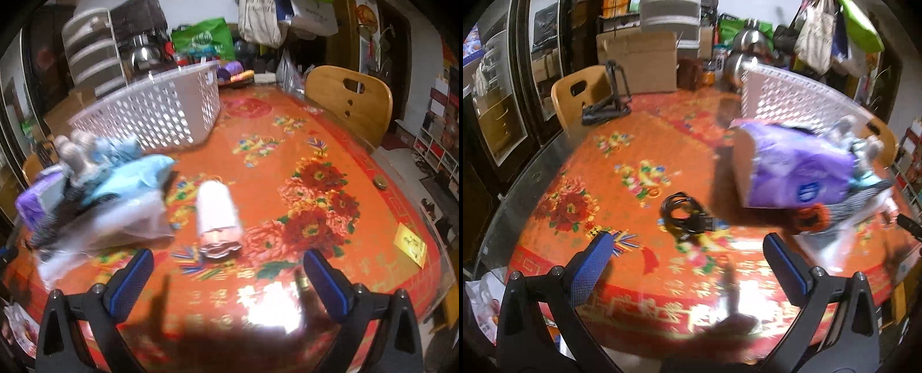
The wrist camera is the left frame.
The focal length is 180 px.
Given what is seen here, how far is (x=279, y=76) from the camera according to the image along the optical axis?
0.754 m

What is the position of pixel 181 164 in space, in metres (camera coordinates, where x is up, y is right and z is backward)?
(0.032, -0.071, -0.256)

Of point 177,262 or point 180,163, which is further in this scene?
point 180,163

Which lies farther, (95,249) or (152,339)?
(95,249)

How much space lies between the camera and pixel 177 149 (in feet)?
0.956

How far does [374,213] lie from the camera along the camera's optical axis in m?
0.145

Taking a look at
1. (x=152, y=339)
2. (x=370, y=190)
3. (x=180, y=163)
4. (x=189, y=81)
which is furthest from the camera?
(x=180, y=163)

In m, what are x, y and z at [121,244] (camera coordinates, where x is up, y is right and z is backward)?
(-0.057, -0.110, -0.150)

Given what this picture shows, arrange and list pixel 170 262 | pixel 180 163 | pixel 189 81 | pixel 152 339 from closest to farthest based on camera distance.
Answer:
pixel 152 339 < pixel 170 262 < pixel 189 81 < pixel 180 163

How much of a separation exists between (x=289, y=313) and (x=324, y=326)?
31 millimetres

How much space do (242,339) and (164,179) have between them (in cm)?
17.8

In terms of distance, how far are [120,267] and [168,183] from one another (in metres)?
0.124

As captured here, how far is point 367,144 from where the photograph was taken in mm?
242

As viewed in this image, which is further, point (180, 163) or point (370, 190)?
point (180, 163)

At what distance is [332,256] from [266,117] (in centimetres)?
29.4

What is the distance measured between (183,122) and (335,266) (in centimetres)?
25.4

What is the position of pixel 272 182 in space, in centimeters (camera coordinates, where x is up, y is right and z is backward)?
(0.5, 5.0, -20.1)

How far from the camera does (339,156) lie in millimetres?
223

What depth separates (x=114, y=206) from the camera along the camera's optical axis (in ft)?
0.442

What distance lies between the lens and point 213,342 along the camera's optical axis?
0.299 feet

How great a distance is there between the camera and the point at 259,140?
27.6 centimetres

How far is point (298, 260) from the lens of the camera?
0.426 feet

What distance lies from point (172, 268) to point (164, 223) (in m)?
0.041
